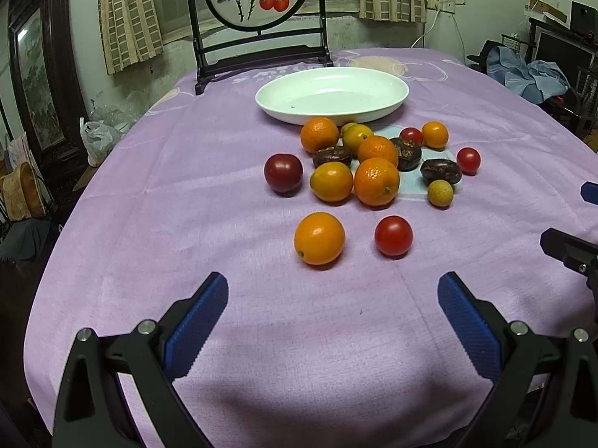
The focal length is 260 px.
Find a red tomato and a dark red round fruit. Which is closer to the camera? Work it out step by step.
Red tomato: at (393, 235), depth ≈ 18.2 cm
Dark red round fruit: at (284, 171), depth ≈ 23.8 cm
Compare the depths: 18.2 < 23.8
Closer: red tomato
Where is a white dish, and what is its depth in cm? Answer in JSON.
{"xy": [344, 95], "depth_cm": 44.1}
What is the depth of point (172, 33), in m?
0.909
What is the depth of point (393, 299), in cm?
16.5
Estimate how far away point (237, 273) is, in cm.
18.6
